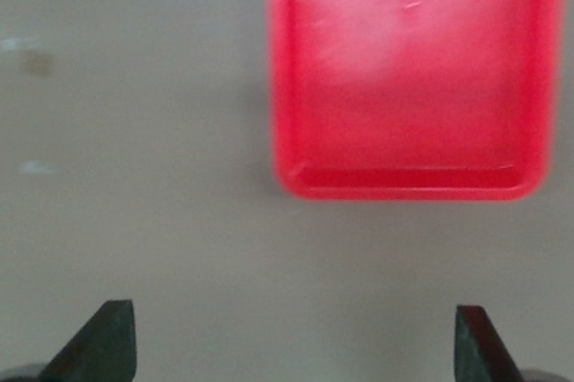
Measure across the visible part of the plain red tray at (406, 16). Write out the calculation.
True span ≈ 26.2 cm
Edges: (270, 16), (560, 16)
Span in pixels = 560 - 270 = 290 px
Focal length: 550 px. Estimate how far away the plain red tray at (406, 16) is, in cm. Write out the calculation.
Distance = focal length × true span / span in pixels = 550 × 26.2 / 290 = 49.7 cm
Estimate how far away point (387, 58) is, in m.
0.53
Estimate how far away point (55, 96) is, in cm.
55.9
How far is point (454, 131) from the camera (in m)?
0.55
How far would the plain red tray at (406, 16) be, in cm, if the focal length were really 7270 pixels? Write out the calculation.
Distance = focal length × true span / span in pixels = 7270 × 26.2 / 290 = 656.8 cm
